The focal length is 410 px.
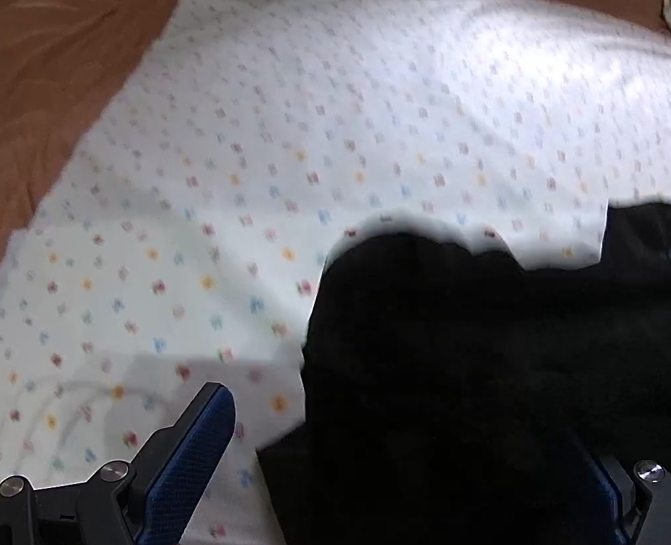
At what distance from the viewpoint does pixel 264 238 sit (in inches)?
9.14

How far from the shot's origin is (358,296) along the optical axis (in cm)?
19.7

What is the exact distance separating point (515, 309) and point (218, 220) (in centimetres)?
17.7

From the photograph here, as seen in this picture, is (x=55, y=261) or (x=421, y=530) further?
(x=55, y=261)

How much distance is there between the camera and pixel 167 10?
0.428 metres

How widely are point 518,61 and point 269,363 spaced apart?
399 millimetres

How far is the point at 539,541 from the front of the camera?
12.4 cm

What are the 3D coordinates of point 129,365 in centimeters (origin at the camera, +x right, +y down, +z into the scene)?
(-10.9, 4.8, 18.9)

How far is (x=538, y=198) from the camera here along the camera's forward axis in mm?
244

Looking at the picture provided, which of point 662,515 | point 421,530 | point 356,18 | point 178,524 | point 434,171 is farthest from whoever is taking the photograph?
point 356,18

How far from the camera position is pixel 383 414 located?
0.545 feet

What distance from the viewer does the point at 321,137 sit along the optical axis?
28.8 cm

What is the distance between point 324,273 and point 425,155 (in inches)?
5.02

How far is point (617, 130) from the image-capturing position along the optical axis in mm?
308

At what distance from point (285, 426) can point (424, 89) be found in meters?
0.295

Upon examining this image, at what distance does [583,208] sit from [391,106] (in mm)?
172

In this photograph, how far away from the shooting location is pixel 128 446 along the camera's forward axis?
16.6 centimetres

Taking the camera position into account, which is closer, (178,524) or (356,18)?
(178,524)

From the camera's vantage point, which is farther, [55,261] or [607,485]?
[55,261]

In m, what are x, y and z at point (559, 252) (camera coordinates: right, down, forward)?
(0.135, -0.012, 0.219)

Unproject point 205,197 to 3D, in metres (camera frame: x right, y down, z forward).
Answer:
(-0.086, -0.049, 0.253)

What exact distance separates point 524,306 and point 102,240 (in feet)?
0.845

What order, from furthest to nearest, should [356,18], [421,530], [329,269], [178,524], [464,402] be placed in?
[356,18], [329,269], [464,402], [421,530], [178,524]
